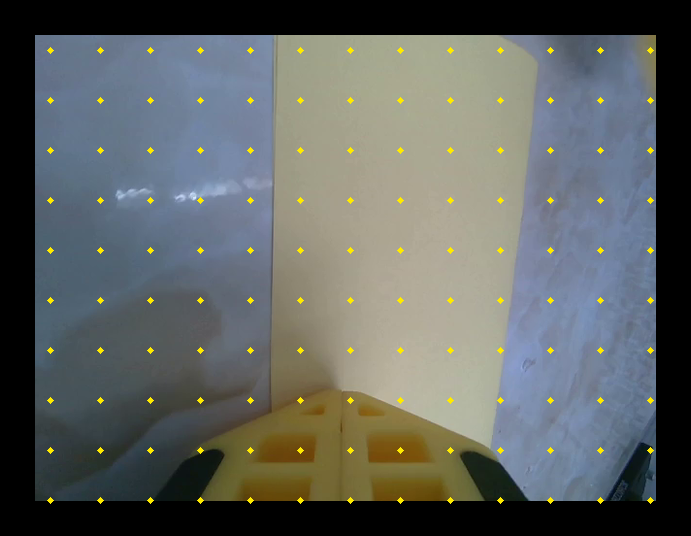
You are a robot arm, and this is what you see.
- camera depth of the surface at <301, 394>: 3 in
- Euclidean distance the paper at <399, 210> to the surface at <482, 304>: 2 in
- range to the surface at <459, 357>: 5 in
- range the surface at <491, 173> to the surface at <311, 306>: 3 in
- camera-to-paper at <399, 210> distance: 4 in
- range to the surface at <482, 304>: 5 in
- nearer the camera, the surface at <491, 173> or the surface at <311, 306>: The surface at <311, 306>
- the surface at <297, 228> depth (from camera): 3 in
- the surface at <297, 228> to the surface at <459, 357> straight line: 3 in
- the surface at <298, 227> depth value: 3 in
